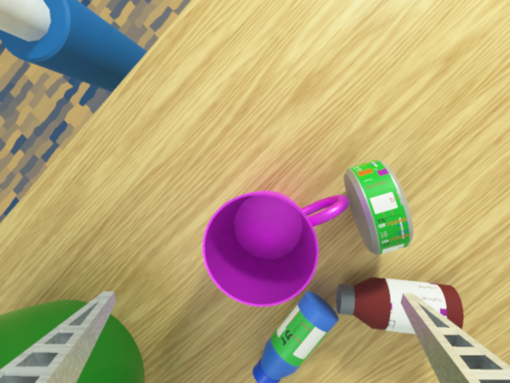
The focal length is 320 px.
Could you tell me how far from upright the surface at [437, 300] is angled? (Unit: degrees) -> 47 deg.
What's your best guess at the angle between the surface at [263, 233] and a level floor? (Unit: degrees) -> 0 deg.
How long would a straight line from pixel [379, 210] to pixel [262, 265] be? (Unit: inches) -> 5.4 inches.
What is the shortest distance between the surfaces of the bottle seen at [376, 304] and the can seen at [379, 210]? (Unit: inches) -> 1.4 inches.
